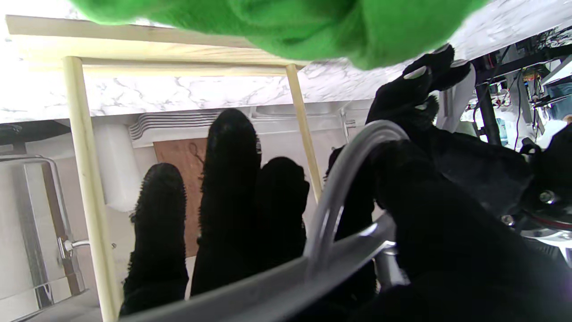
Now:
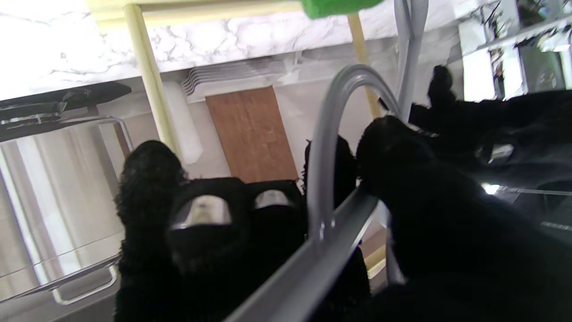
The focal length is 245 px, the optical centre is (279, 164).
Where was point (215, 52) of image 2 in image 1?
[167, 102]
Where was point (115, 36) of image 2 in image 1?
[55, 80]
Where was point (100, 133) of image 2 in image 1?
[24, 173]
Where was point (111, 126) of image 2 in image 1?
[38, 166]
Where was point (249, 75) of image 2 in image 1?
[203, 124]
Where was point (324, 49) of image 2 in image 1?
[277, 107]
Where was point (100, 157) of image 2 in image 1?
[18, 200]
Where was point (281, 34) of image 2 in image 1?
[234, 92]
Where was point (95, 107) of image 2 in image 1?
[23, 145]
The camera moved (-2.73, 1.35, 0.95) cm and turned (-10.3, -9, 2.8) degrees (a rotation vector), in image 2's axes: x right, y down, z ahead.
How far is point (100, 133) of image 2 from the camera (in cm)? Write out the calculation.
Match in image 1: (24, 173)
Lens distortion: small
Corrected for the turn = (24, 173) rotated by (10.3, 9, -2.8) degrees = (92, 140)
Shift in x = 92 - 100 = -8 px, too small to triangulate
Depth ≈ 42.2 cm
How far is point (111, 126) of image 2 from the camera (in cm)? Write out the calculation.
Match in image 1: (38, 166)
Lens distortion: small
Corrected for the turn = (38, 166) rotated by (10.3, 9, -2.8) degrees = (102, 134)
Shift in x = 102 - 111 = -9 px, too small to triangulate
Depth ≈ 42.9 cm
